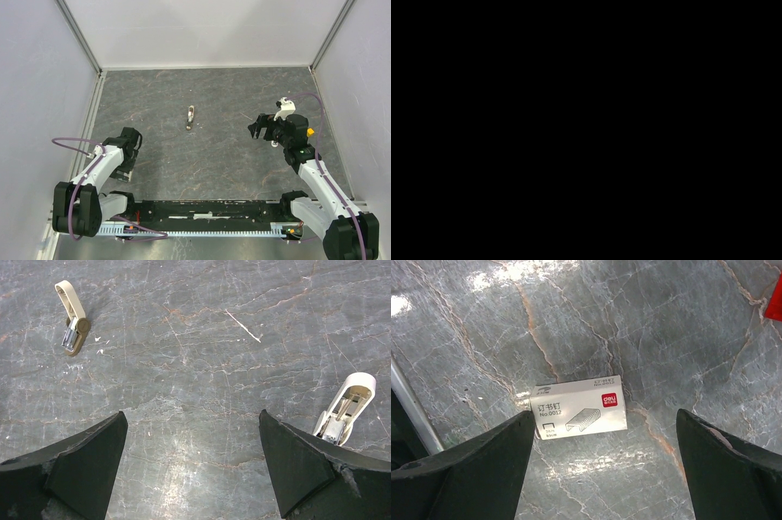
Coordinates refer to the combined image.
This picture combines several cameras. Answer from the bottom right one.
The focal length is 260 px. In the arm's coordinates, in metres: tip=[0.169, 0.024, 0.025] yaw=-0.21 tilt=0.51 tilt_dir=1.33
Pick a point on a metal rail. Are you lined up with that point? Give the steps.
Metal rail: pixel (394, 378)
Spot straight below the gripper: (603, 415)
Offset right in the picture: about -0.131 m
Offset up in the picture: about 0.019 m
Picture right, in the arm's axes = (cos(yaw), sin(yaw)) = (cos(-0.21), sin(-0.21)) = (0.978, -0.208)
Picture up, in the arm's axes = (-sin(yaw), cos(yaw)) = (0.208, 0.978)
Move = offset right * picture right + offset up * picture up = -0.131 * (0.978, -0.208) + 0.019 * (0.208, 0.978) = (-0.124, 0.046) m
Goal = tip + move = (0.169, 0.024) + (-0.124, 0.046) = (0.045, 0.070) m
Length of the move = sqrt((-0.124)^2 + 0.046^2) = 0.132 m
Lined up (within 0.02 m)? 0.132 >= 0.02, so no
